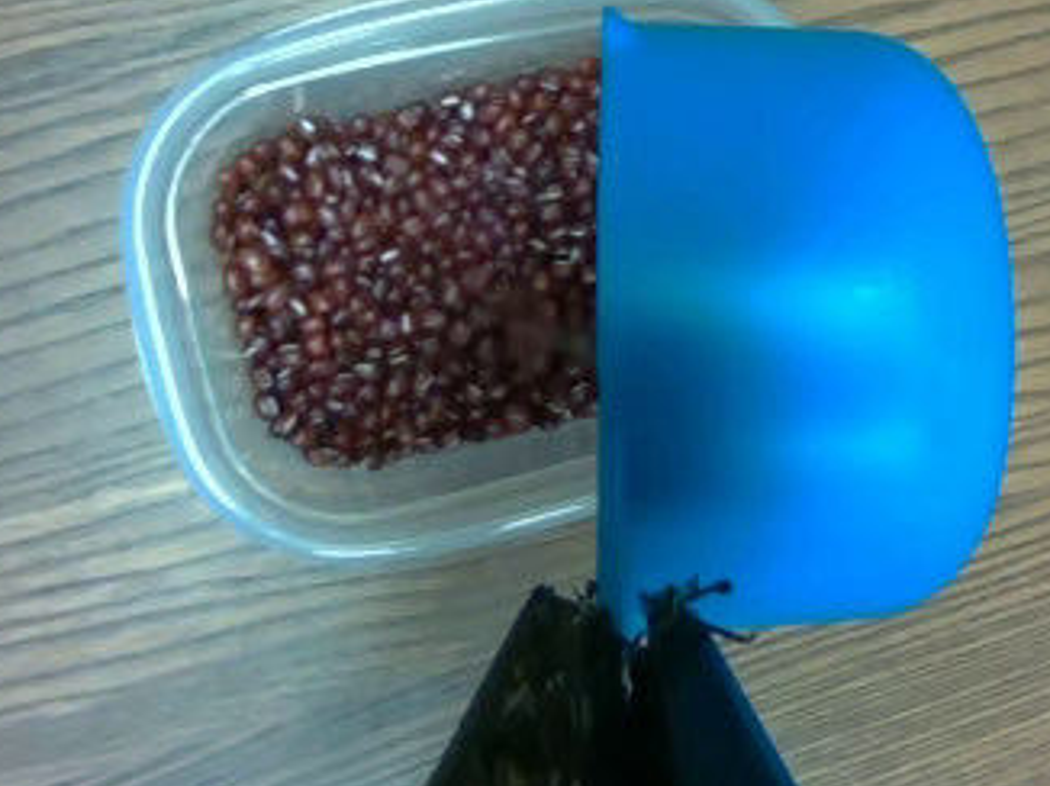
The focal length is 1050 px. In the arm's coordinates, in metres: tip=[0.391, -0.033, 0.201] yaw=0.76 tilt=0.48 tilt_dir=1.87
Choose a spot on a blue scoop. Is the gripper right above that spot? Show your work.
Blue scoop: pixel (845, 484)
Spot straight below the gripper: (491, 411)
Error right in the image ≈ 0.019 m
Error up in the image ≈ 0.015 m (measured in the arm's xy plane; from this camera angle, the point appears below the landing spot)
Image right, in the arm's axes = (cos(yaw), sin(yaw)) = (cos(0.76), sin(0.76)) = (0.725, 0.689)
Image up, in the arm's axes = (-sin(yaw), cos(yaw)) = (-0.689, 0.725)
Move = error right × image right + error up × image up = 0.019 × (0.725, 0.689) + 0.015 × (-0.689, 0.725) = (0.003, 0.024) m
New position = tip + move = (0.391, -0.033) + (0.003, 0.024) = (0.394, -0.009) m
Length of the move = √(0.003² + 0.024²) = 0.024 m
Lined up (within 0.02 m)? 0.024 ≥ 0.02, so no
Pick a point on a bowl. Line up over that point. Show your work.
Bowl: pixel (372, 56)
Spot straight below the gripper: (491, 411)
Error right in the image ≈ -0.028 m
Error up in the image ≈ 0.082 m
Image right, in the arm's axes = (cos(yaw), sin(yaw)) = (cos(0.76), sin(0.76)) = (0.725, 0.689)
Image up, in the arm's axes = (-sin(yaw), cos(yaw)) = (-0.689, 0.725)
Move = error right × image right + error up × image up = -0.028 × (0.725, 0.689) + 0.082 × (-0.689, 0.725) = (-0.077, 0.040) m
New position = tip + move = (0.391, -0.033) + (-0.077, 0.040) = (0.314, 0.007) m
Length of the move = √((-0.077)² + 0.040²) = 0.087 m
Lined up to begin with (within 0.02 m)? 0.087 ≥ 0.02, so no
